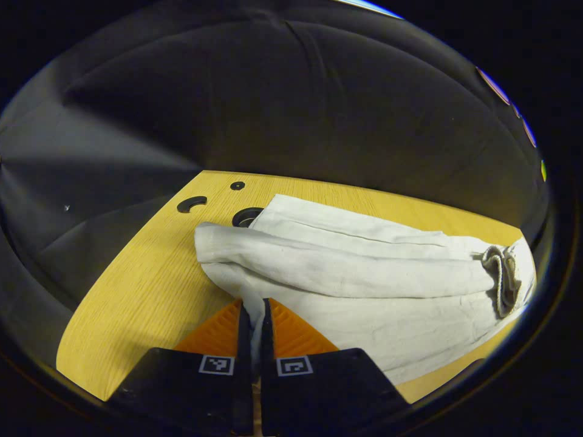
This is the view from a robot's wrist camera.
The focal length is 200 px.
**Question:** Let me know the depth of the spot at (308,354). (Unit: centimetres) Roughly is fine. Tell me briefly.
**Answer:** Maybe 7 centimeters.

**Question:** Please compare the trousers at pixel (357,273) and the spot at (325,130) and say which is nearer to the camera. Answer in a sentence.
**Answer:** The trousers at pixel (357,273) sit closer.

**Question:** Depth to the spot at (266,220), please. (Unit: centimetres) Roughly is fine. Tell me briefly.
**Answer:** 22 centimeters or so.

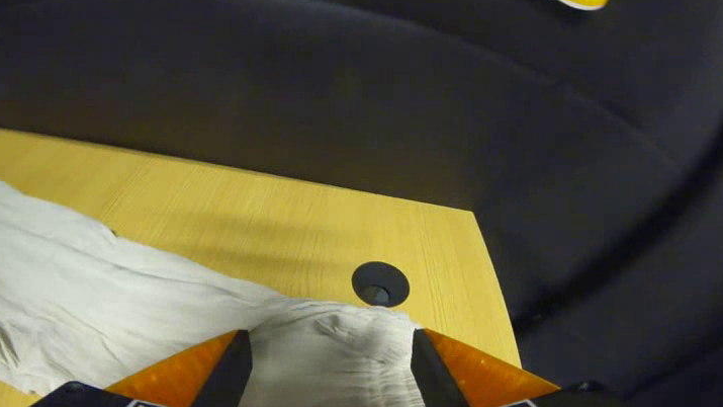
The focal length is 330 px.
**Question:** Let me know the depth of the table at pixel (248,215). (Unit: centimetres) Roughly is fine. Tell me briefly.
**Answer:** Maybe 32 centimeters.

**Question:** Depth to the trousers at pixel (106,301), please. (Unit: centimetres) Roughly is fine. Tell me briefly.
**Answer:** 18 centimeters or so.

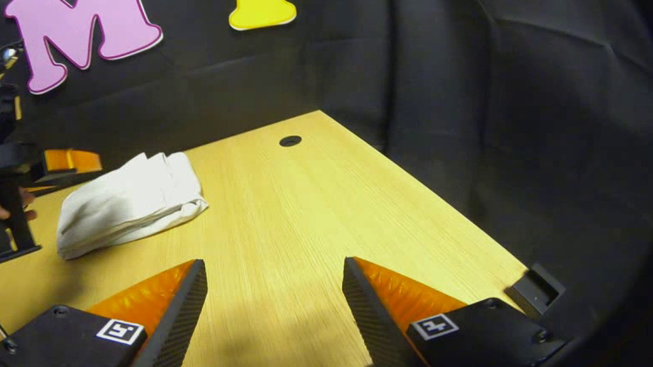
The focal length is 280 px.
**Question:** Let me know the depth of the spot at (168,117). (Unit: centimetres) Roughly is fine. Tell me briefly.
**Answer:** Maybe 57 centimeters.

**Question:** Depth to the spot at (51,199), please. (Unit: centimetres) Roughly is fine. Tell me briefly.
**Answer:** 50 centimeters or so.

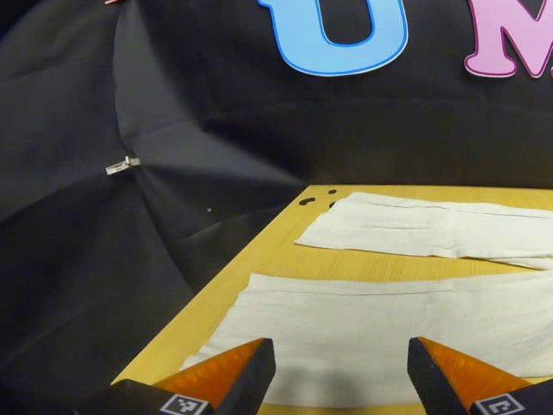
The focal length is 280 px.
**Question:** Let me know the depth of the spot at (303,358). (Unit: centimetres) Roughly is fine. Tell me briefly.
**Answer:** Maybe 27 centimeters.

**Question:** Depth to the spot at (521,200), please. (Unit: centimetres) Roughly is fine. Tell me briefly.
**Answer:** 44 centimeters or so.

